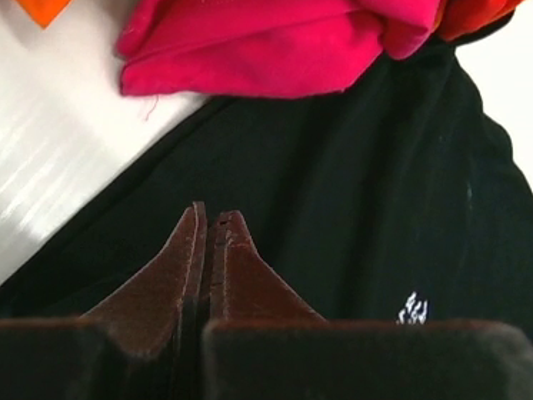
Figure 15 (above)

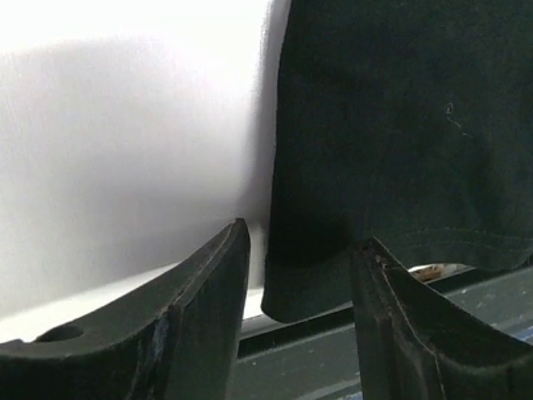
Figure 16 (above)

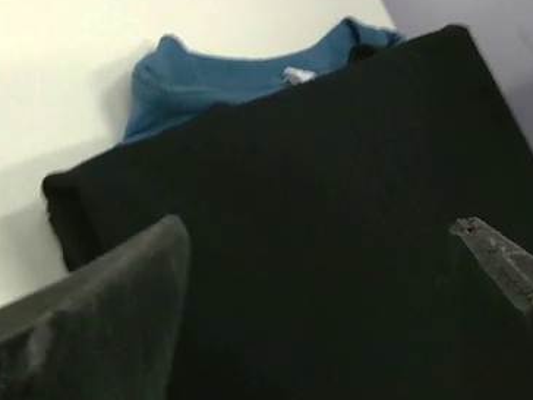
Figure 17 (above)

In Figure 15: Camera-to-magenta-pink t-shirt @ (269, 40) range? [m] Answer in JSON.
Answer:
{"answer_m": 0.229}
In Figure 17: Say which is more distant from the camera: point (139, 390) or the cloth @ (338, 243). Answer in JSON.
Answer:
{"answer": "cloth @ (338, 243)"}
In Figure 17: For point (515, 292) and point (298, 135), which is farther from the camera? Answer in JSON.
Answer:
{"answer": "point (298, 135)"}
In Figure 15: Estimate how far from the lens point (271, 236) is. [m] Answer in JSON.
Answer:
{"answer_m": 0.289}
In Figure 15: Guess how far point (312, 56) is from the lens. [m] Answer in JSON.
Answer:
{"answer_m": 0.236}
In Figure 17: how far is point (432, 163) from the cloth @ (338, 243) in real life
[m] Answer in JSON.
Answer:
{"answer_m": 0.088}
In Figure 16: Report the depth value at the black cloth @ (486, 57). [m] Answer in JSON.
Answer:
{"answer_m": 0.137}
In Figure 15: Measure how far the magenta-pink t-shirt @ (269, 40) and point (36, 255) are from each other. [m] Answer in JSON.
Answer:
{"answer_m": 0.128}
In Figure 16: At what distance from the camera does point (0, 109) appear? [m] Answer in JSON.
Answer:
{"answer_m": 0.104}
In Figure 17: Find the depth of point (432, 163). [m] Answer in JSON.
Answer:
{"answer_m": 0.295}
